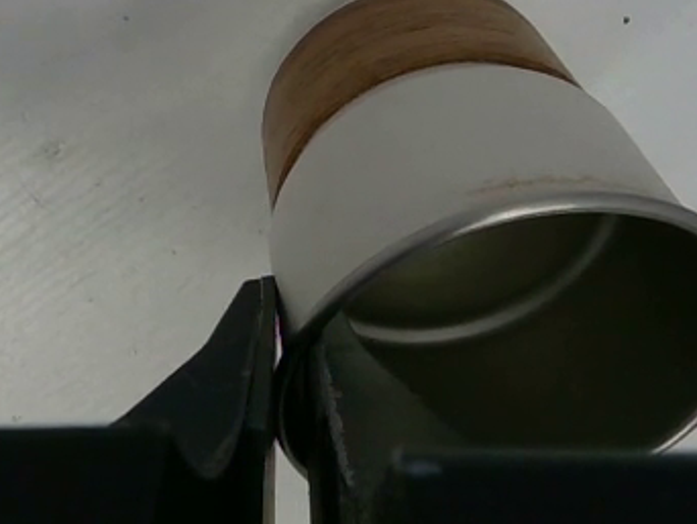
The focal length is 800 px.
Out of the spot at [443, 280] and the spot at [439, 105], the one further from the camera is the spot at [443, 280].
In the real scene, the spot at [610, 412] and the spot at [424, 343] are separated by 41 mm, point to point.
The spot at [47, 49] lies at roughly 168 mm from the camera.
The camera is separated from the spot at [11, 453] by 35 mm.
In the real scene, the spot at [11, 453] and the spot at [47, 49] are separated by 153 mm, point to point.
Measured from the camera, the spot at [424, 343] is 178 mm away.
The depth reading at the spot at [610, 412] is 156 mm.
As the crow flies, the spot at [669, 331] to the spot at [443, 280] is 47 mm.
